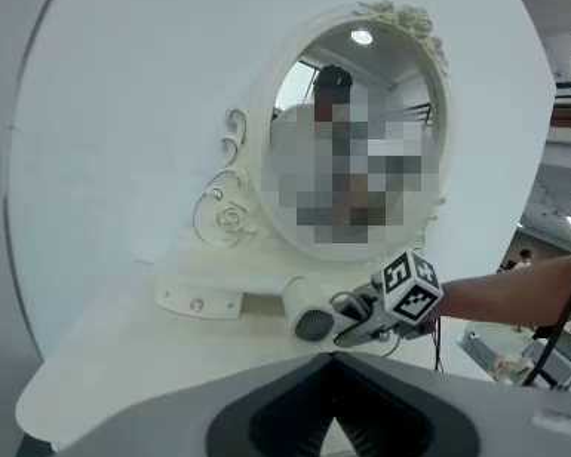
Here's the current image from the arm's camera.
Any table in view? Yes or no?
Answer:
yes
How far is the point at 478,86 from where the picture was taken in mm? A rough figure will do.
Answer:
It's about 509 mm away.
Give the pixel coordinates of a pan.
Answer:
This photo doesn't show any pan.
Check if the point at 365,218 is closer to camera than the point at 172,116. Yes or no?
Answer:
no
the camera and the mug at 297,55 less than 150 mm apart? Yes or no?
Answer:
This photo doesn't show any mug.
